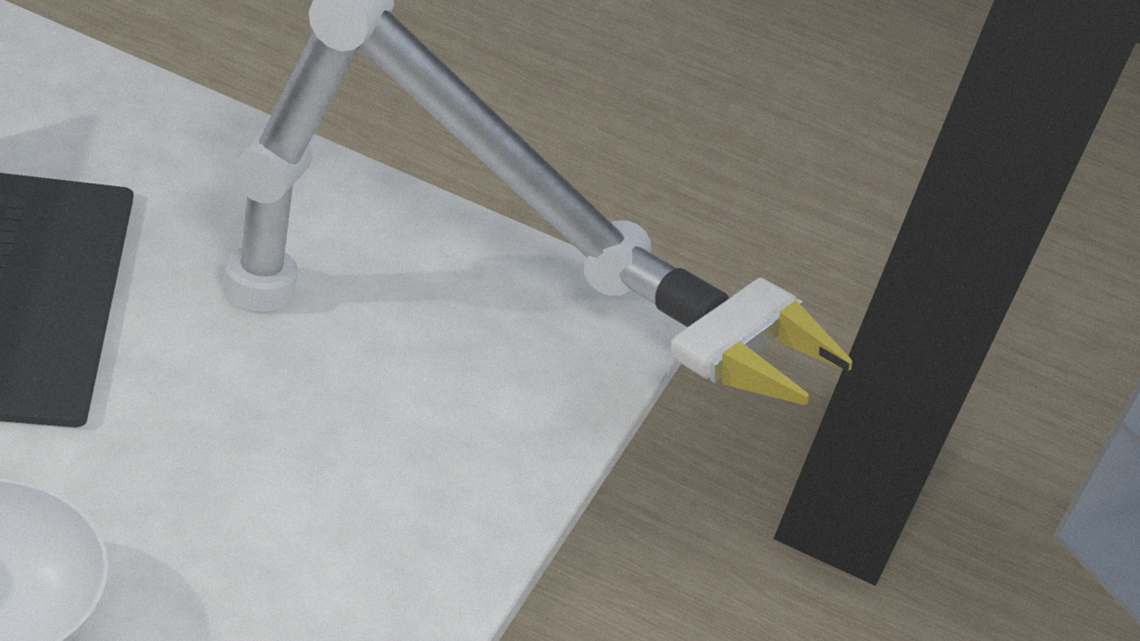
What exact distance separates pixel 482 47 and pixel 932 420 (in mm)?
1583

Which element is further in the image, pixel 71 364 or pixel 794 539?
pixel 794 539

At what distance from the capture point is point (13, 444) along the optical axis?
1.316 m

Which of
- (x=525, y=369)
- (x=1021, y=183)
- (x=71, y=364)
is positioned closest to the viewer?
(x=71, y=364)

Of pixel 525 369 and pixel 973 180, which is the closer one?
pixel 525 369

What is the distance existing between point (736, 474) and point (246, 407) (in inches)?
48.17

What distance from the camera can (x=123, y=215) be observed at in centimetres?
156.9

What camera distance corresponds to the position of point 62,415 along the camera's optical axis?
52.63 inches

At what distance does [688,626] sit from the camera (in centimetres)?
221.7

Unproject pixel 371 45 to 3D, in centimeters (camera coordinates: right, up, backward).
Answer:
(-16.7, 23.2, -133.6)

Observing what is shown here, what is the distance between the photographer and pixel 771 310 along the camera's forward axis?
1.453 meters

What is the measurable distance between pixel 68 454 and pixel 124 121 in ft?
1.705

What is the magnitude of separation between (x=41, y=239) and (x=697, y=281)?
2.056 feet

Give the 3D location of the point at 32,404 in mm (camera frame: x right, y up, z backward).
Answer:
(-455, -71, -1339)

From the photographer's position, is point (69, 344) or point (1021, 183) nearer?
point (69, 344)

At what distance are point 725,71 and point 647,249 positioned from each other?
81.33 inches

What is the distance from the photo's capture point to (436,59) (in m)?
1.374

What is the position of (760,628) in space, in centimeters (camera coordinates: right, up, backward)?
(26.9, -43.7, -224.1)

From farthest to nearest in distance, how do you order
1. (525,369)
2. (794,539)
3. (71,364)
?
(794,539)
(525,369)
(71,364)

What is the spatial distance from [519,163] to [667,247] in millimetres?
1527

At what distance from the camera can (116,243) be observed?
5.024ft

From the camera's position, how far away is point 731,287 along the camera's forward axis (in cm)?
288.8

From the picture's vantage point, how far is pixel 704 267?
2919 mm
